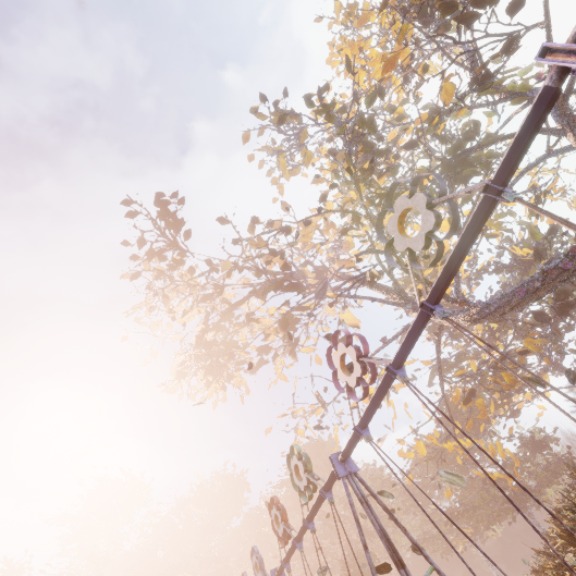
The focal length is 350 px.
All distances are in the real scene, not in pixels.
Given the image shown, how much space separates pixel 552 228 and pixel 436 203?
1848 cm

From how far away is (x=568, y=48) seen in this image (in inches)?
113

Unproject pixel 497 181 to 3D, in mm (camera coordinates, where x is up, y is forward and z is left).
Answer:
(984, 3442, -1945)

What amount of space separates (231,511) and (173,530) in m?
13.2

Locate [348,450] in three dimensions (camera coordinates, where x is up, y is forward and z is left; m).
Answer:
(-2.78, 5.83, -1.02)

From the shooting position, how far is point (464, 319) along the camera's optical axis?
52.9 ft

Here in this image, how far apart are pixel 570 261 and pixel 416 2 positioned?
1829cm

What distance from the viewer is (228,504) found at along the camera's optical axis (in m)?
61.1

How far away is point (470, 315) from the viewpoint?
15766 millimetres

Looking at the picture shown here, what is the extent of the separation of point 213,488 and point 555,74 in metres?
79.1

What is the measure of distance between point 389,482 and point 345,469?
50.5 meters

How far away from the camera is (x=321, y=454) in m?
52.7

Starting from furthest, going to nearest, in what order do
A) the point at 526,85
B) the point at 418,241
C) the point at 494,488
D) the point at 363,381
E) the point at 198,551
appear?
1. the point at 198,551
2. the point at 494,488
3. the point at 526,85
4. the point at 363,381
5. the point at 418,241

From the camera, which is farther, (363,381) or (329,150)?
(329,150)

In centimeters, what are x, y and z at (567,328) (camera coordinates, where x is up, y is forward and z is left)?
(-381, 3292, -2529)

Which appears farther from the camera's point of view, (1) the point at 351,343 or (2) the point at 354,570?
(2) the point at 354,570

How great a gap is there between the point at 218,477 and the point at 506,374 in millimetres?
61943

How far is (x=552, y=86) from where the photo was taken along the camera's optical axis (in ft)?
9.93

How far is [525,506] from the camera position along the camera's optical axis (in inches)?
1470

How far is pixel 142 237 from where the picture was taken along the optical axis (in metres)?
17.8

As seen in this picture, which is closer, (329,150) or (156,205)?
(156,205)

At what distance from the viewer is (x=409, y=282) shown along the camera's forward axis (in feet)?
147

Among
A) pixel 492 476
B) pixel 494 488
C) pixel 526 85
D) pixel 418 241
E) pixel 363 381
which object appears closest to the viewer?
pixel 418 241
